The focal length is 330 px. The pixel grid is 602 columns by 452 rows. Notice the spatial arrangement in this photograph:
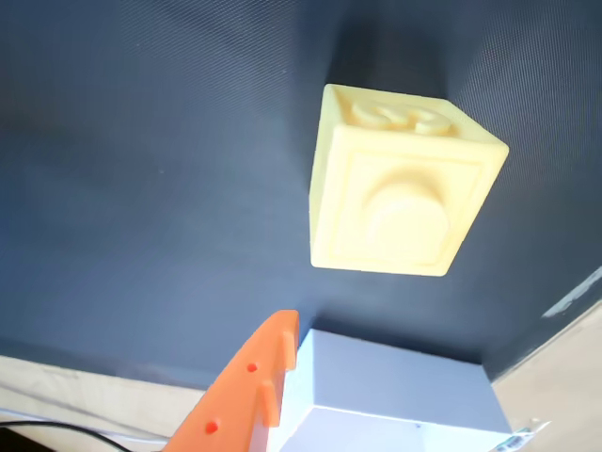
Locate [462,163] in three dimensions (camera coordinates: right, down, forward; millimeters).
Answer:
(49, -20, 98)

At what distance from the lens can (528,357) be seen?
24.0cm

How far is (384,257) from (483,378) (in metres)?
0.205

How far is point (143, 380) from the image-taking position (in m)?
0.262

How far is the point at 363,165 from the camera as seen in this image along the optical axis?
98mm

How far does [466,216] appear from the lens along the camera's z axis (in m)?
0.108

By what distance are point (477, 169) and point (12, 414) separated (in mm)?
435

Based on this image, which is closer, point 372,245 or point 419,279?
point 372,245

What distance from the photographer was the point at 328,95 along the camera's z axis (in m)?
0.121

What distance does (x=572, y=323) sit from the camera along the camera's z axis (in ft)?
0.705

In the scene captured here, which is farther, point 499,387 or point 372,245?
point 499,387

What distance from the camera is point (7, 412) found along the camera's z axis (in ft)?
0.996

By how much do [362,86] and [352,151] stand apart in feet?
0.153

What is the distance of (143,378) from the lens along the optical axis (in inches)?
10.18

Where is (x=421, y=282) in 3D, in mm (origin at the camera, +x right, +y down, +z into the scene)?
(73, 31, 194)

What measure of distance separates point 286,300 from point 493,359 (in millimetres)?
165

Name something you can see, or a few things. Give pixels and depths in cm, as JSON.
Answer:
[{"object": "yellow block", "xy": [399, 192], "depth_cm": 9.9}]

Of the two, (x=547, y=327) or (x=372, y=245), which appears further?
(x=547, y=327)
